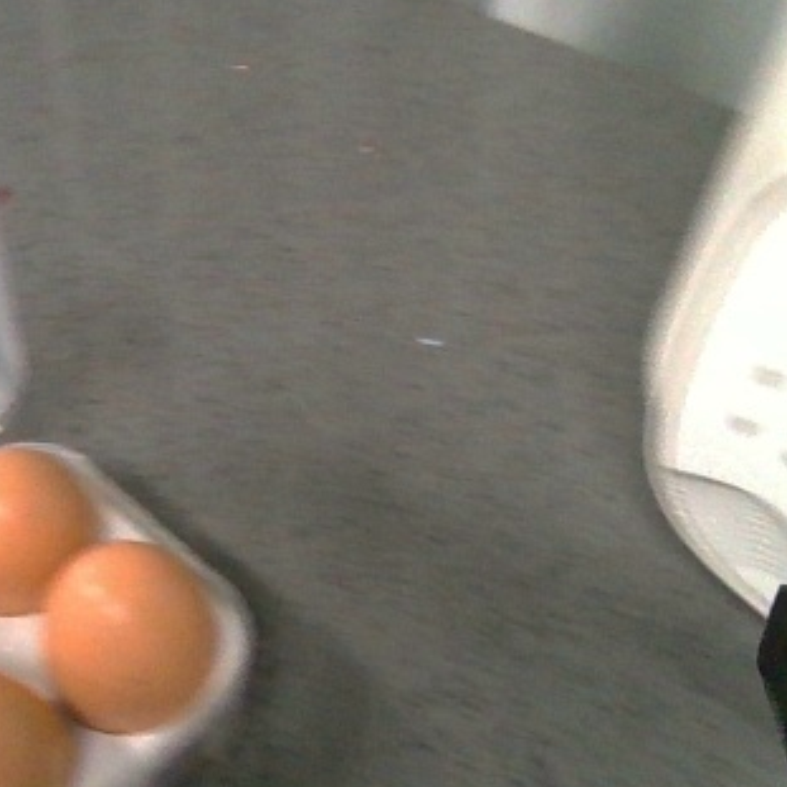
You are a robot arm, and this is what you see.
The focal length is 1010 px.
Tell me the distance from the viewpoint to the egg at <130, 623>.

approx. 23.0 centimetres

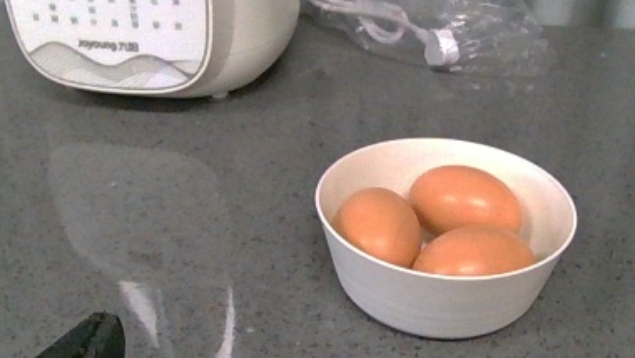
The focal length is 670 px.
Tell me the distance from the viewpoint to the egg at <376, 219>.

approx. 30.3 centimetres

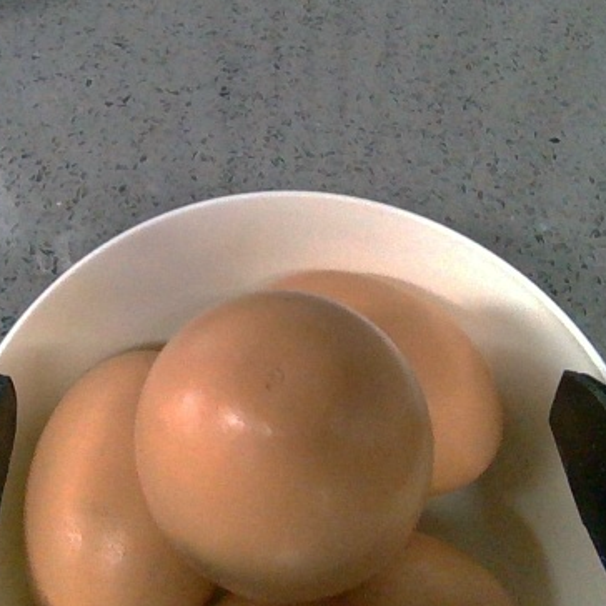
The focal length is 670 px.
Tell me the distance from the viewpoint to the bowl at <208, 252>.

approx. 14.3 centimetres

